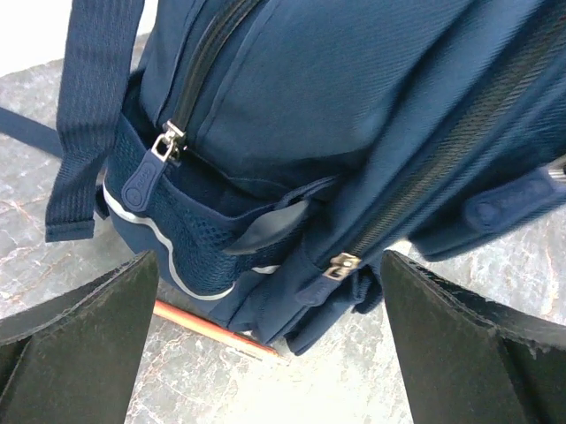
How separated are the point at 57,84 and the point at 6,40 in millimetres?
60

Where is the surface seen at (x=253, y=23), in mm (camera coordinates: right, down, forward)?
(-7, -46, 93)

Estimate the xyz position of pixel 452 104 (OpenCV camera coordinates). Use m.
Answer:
(0.044, -0.028, 0.100)

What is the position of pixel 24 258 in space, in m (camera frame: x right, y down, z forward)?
(-0.213, 0.038, 0.307)

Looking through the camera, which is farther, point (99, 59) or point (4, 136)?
point (4, 136)

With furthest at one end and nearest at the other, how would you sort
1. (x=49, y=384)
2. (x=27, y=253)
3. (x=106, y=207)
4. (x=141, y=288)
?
(x=27, y=253)
(x=106, y=207)
(x=141, y=288)
(x=49, y=384)

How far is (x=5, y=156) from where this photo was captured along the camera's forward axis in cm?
33.8

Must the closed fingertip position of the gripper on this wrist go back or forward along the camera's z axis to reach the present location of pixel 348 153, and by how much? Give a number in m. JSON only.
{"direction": "back", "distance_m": 0.029}

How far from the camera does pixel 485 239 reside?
137 mm

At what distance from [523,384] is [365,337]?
335 mm

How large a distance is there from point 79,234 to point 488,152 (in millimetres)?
199

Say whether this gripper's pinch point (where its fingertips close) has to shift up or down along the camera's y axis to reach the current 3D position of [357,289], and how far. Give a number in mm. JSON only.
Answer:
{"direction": "down", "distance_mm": 26}

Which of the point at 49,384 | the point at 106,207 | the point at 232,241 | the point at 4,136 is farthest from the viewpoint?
the point at 4,136

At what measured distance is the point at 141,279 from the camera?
0.419 feet

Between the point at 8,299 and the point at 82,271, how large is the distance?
0.056 m

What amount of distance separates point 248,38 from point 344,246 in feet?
0.284

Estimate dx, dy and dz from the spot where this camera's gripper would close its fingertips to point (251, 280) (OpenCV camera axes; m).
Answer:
(-0.016, 0.026, 0.102)

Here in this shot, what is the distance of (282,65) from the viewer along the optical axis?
98 millimetres

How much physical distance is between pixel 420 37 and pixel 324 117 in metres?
0.032

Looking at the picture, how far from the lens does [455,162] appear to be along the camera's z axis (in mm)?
111

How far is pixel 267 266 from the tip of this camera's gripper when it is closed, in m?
0.065

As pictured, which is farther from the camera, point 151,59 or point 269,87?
point 151,59

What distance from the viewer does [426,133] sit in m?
0.107

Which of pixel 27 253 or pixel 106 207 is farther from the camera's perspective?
pixel 27 253

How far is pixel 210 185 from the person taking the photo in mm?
161

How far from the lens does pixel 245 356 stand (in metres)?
0.336

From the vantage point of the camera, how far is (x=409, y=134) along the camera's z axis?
0.348ft
